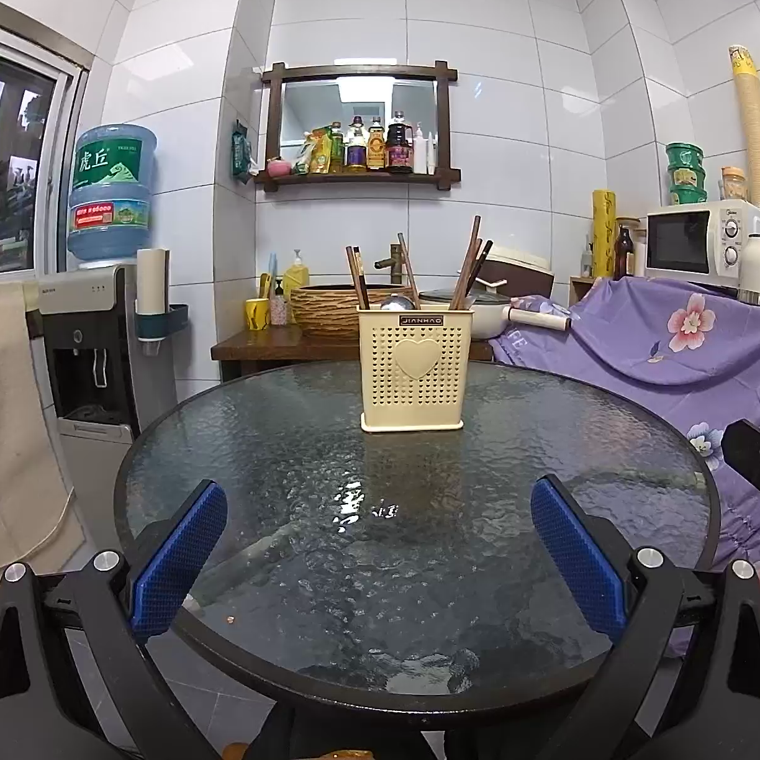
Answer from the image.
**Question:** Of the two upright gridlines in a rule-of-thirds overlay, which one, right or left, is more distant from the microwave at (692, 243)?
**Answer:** Left.

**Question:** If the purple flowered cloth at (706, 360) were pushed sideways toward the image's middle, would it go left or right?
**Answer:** Left.

